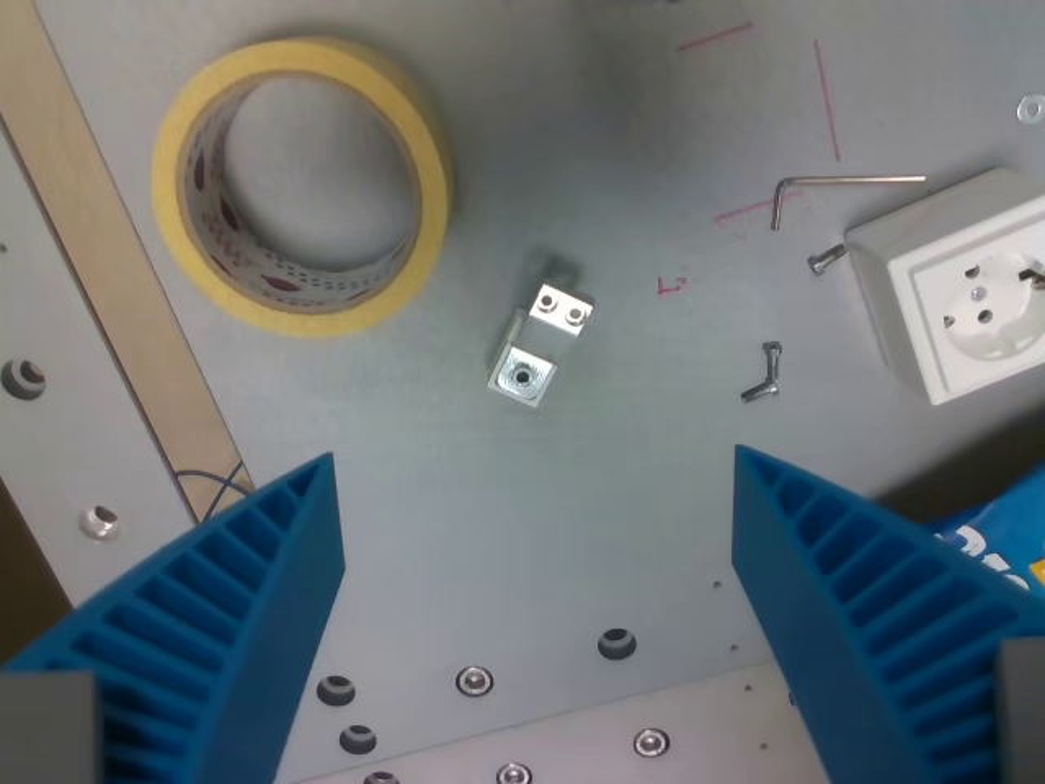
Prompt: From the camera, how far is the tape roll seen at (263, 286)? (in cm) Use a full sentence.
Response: The tape roll seen at (263, 286) sits 37.5 cm from the camera.

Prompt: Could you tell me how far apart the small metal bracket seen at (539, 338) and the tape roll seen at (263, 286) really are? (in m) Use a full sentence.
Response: The 3D distance between the small metal bracket seen at (539, 338) and the tape roll seen at (263, 286) comes to 0.109 m.

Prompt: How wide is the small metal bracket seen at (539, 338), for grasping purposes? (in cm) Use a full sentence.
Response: The real width of the small metal bracket seen at (539, 338) is roughly 2.4 cm.

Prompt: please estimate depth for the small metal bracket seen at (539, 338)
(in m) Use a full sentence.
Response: The distance between the lens and the small metal bracket seen at (539, 338) is 0.402 m.

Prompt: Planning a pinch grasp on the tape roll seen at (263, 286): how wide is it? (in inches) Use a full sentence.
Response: To grasp the tape roll seen at (263, 286), the gripper must open about 4.0 in.

